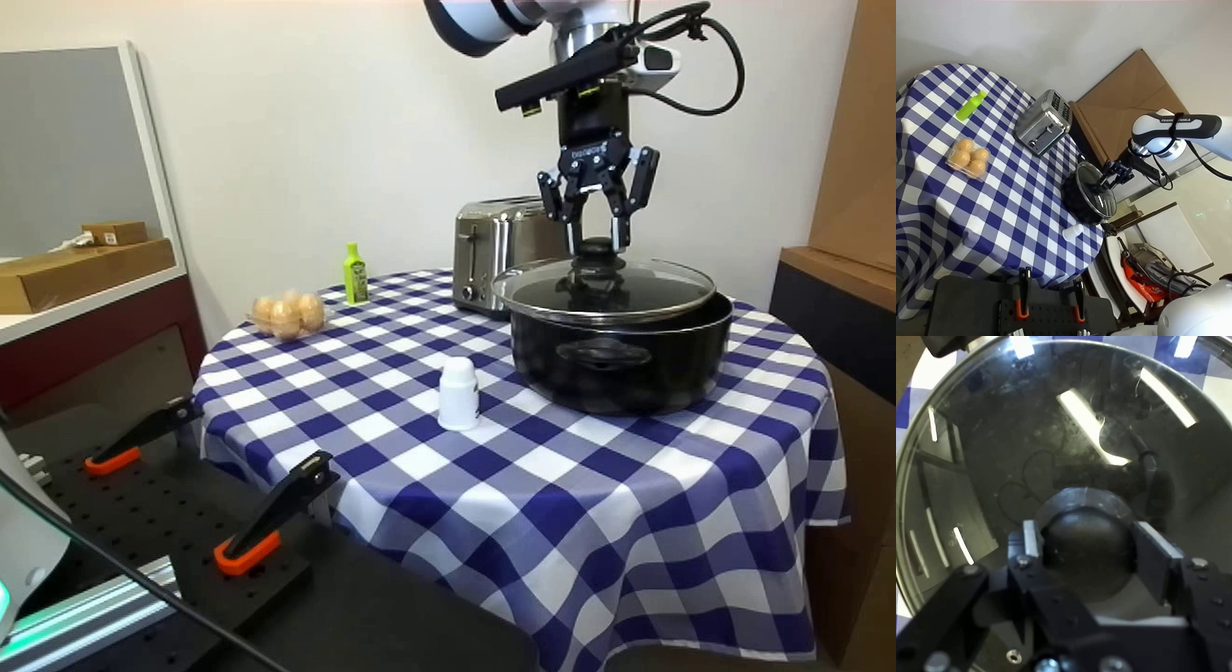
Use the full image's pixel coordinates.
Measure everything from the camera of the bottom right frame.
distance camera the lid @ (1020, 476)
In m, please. 0.205m
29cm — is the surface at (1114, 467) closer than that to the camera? Yes
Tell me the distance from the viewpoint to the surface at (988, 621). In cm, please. 11.6cm
